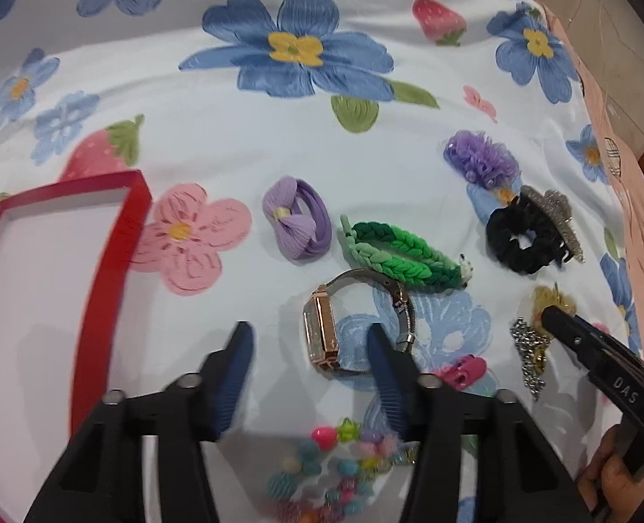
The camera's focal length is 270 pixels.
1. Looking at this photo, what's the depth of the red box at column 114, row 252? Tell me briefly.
Roughly 0.117 m.
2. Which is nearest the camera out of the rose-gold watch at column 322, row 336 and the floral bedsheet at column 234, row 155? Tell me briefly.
The rose-gold watch.
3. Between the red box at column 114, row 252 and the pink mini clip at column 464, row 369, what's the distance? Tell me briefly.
roughly 0.202 m
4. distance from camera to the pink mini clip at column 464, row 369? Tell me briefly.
Estimated at 0.127 m.
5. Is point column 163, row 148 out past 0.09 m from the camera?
Yes.
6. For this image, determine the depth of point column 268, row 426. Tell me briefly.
Somewhere near 0.108 m.
